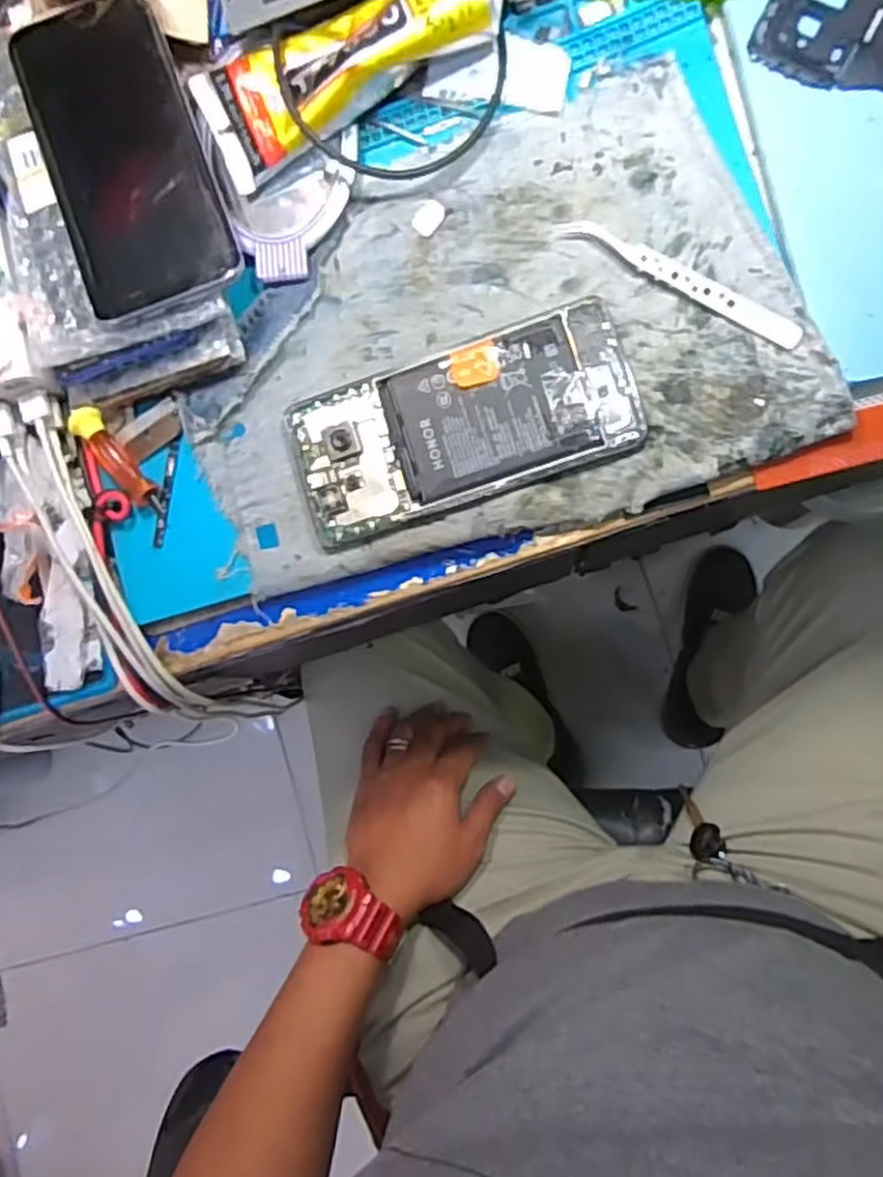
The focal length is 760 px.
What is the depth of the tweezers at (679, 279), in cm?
35.1
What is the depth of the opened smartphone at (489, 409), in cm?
36.2
